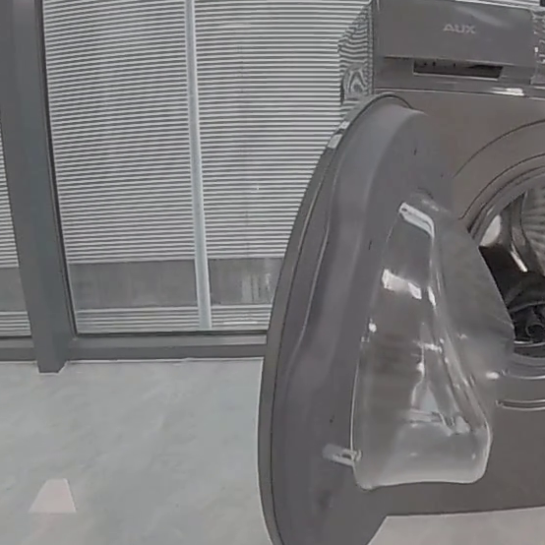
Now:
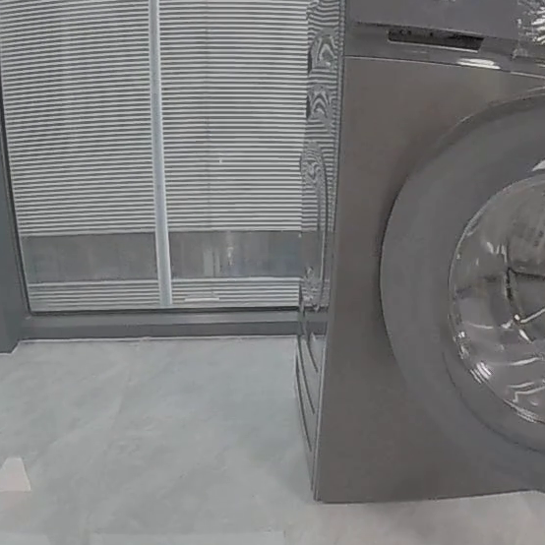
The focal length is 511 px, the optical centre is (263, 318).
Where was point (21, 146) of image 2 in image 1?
[67, 175]
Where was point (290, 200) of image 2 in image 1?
hidden
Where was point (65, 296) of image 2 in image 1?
[109, 320]
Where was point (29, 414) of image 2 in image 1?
[75, 430]
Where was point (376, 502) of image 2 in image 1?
[411, 514]
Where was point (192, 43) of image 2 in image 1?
[228, 73]
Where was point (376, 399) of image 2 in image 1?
hidden
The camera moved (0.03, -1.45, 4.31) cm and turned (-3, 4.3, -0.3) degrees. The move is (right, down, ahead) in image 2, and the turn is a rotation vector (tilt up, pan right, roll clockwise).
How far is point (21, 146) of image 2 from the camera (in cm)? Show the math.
In image 1: (67, 175)
Lens distortion: too large to triangulate
Estimated depth: about 126.7 cm
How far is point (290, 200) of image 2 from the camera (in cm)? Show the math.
In image 1: hidden, so can't triangulate
Estimated depth: about 137.6 cm
